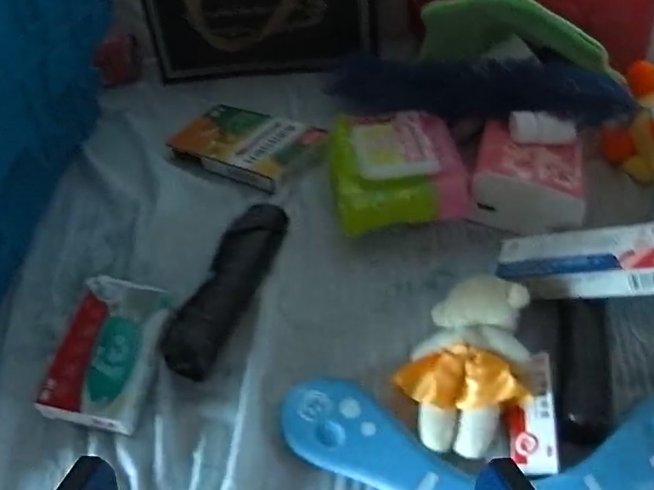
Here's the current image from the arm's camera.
1. If you cropped inward from the left edge of this photo, which would be cut off first, the wipes pack or the orange skirt?
The wipes pack.
2. Counting items across the picture from one side, which side, left or right, should you count from for the orange skirt to be counted before the wipes pack?
Right.
